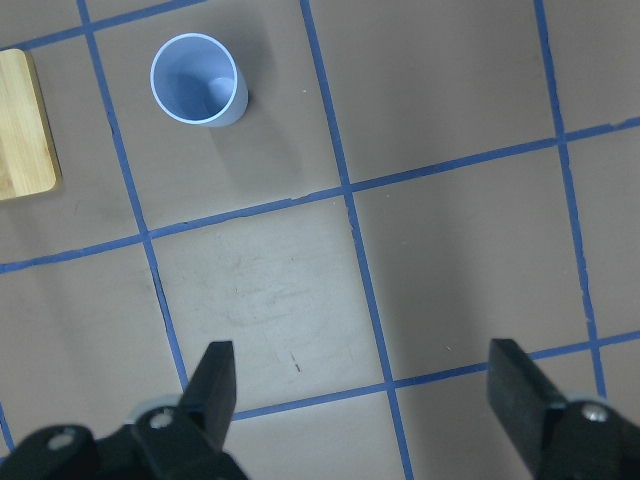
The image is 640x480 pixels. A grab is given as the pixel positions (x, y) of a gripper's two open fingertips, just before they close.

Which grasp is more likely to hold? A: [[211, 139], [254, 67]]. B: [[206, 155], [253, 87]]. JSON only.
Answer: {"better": "A", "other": "slips"}

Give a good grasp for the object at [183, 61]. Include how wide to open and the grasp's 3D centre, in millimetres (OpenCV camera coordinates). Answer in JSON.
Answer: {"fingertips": [[177, 124], [223, 40]], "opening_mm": 90, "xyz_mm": [-121, -147, 442]}

